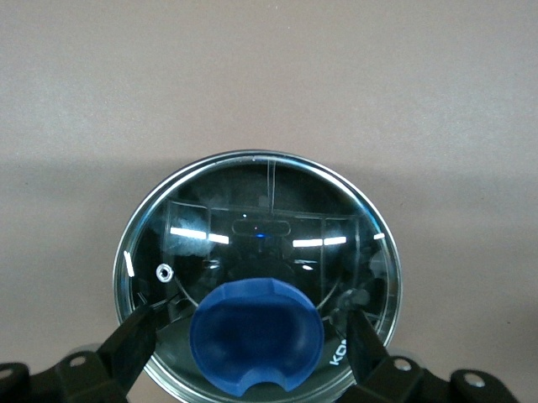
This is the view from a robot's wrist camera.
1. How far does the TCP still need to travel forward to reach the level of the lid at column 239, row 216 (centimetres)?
Estimated 3.4 centimetres.
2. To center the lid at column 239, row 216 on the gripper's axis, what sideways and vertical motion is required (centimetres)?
Move the gripper 0.9 centimetres to the left and 5.3 centimetres up.
